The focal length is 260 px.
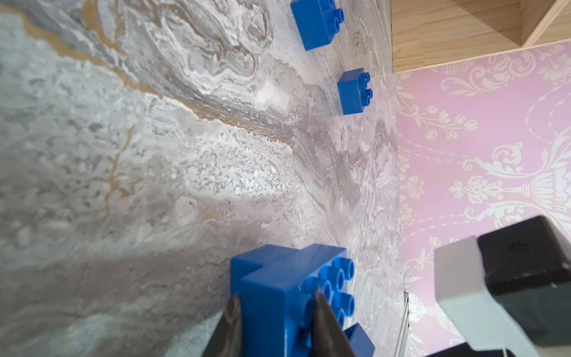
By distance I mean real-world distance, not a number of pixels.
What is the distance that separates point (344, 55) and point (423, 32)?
35.9 cm

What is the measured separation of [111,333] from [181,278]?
25 mm

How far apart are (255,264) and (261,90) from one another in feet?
0.272

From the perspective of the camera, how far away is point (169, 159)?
3.56 inches

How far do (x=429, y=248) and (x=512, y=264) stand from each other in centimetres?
60.8

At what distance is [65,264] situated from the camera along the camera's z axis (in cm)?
6.5

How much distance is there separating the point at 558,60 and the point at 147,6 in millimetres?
716

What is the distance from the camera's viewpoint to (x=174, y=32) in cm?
9.1

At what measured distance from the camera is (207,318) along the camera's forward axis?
0.352 feet

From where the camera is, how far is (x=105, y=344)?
7.4cm

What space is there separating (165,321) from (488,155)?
67.4cm

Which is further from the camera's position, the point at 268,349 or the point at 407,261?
the point at 407,261

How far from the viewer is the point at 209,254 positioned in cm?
10.7

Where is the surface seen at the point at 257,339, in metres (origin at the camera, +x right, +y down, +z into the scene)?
(-0.010, 0.049, 0.088)

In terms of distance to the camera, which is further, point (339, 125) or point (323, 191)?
point (339, 125)

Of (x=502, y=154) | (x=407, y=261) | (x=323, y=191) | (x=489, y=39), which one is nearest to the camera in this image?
(x=323, y=191)

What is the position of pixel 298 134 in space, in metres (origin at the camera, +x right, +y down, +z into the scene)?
(0.008, -0.028, 0.174)

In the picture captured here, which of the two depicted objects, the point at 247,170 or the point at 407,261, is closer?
the point at 247,170

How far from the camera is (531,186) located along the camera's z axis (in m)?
0.532

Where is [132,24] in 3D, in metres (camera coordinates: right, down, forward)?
(-0.049, -0.046, 0.078)

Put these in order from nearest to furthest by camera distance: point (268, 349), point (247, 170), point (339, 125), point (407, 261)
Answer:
point (268, 349) < point (247, 170) < point (339, 125) < point (407, 261)

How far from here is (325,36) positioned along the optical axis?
0.172 metres

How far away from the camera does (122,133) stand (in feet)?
0.250
